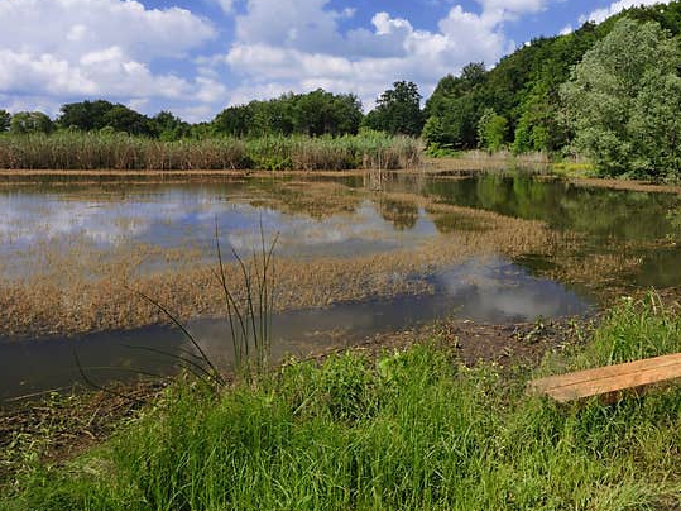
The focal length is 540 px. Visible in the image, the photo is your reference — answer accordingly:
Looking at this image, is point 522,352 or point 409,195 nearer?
point 522,352

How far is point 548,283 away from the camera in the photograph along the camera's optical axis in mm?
10781

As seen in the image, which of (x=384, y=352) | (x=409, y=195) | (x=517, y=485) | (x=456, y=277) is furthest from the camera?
(x=409, y=195)

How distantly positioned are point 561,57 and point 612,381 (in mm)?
74542

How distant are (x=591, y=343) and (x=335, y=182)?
101 feet

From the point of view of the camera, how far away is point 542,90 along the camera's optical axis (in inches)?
2659

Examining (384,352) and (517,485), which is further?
(384,352)

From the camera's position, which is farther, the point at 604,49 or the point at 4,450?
the point at 604,49

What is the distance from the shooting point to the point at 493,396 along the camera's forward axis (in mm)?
4801

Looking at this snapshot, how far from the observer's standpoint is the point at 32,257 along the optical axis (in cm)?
1310

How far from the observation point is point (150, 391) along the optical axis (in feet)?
20.9

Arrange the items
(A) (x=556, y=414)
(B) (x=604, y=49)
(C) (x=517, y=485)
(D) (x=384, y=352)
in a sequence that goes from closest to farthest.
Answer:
(C) (x=517, y=485)
(A) (x=556, y=414)
(D) (x=384, y=352)
(B) (x=604, y=49)

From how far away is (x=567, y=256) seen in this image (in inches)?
519

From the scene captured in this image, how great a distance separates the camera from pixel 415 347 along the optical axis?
18.2ft

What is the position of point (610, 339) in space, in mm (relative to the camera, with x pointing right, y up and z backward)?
(2734, -855, -5175)

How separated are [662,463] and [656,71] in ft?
113

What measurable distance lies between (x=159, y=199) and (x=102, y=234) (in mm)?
9874

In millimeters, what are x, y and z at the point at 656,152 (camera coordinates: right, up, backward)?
(19549, 6371, -30858)

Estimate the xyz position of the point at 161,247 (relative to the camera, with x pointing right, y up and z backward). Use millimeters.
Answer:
(-4304, 228, -14177)

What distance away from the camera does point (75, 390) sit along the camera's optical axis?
6.45 metres

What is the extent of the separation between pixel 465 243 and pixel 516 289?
4637mm

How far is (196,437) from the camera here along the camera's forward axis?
3.60 meters

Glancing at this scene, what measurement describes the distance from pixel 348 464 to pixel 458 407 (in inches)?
41.9
